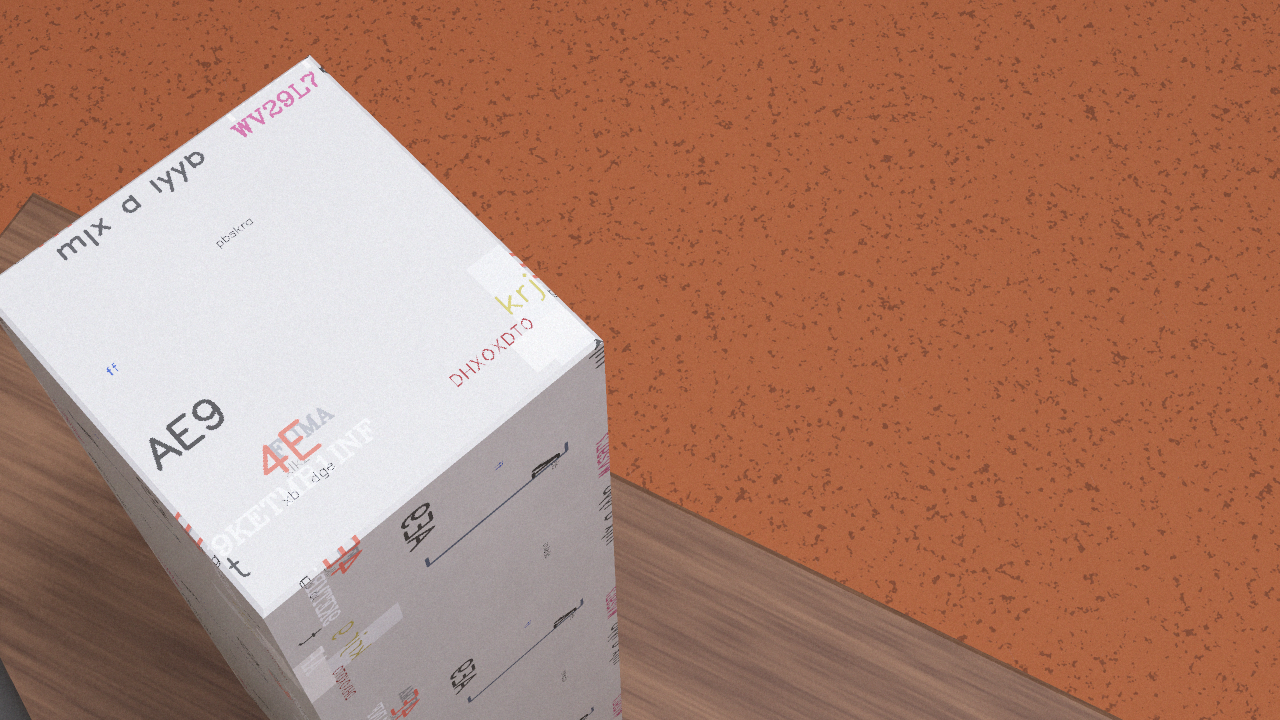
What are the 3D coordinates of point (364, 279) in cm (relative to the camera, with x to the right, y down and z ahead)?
(-4.1, -1.2, 28.2)

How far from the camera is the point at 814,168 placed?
1.58m

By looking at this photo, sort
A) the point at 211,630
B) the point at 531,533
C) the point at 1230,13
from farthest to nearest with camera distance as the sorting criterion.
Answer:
the point at 1230,13, the point at 211,630, the point at 531,533

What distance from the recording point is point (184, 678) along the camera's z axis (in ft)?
1.55

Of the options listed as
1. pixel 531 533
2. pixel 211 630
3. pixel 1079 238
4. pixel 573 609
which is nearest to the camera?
pixel 531 533

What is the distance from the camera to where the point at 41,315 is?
0.916ft

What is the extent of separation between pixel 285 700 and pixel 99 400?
0.323 ft

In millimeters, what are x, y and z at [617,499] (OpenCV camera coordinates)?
(-6, 37, 494)

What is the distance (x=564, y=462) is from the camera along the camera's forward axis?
0.990ft

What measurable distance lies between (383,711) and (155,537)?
0.178ft

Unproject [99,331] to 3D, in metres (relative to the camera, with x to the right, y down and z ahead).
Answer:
(-0.080, -0.004, 0.278)

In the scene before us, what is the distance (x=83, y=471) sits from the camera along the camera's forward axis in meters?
0.50

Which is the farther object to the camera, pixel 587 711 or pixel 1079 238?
pixel 1079 238

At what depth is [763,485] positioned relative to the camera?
145.1 cm

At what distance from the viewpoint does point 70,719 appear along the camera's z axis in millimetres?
468

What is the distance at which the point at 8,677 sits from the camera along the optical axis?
37.0 cm

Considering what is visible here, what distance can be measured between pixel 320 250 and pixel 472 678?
10.0cm

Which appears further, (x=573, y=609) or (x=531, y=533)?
(x=573, y=609)

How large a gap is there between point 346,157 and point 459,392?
4.5 cm

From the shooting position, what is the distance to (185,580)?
354mm

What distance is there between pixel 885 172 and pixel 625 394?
301 millimetres

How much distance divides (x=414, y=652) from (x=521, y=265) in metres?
0.07
